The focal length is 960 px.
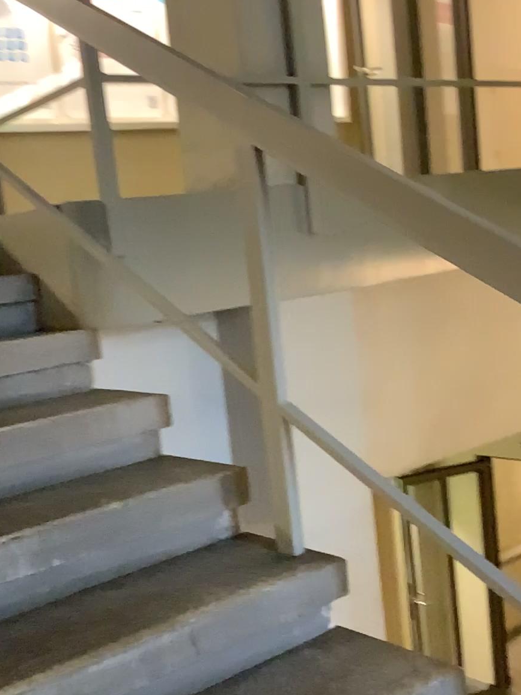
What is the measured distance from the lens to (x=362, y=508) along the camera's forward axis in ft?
10.6

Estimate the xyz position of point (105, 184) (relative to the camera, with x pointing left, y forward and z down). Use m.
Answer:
(0.41, 2.56, -0.43)

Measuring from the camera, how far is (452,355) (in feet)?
14.1

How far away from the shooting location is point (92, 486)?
85.4 inches

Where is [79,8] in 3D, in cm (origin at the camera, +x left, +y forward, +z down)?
(45, 241, -84)

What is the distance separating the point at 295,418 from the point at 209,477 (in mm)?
446

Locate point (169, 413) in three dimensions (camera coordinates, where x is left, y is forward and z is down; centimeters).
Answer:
(32, 332, 23)

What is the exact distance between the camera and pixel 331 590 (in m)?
2.02

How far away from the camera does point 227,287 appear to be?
297 cm

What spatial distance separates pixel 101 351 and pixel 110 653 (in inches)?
59.2

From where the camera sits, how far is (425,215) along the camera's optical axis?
1627 millimetres

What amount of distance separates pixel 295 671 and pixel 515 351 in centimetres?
303

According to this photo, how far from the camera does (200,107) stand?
2032 millimetres

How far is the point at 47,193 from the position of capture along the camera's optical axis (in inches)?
127

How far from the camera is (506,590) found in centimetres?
160

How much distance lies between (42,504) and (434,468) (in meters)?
2.43

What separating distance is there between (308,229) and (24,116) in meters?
1.02
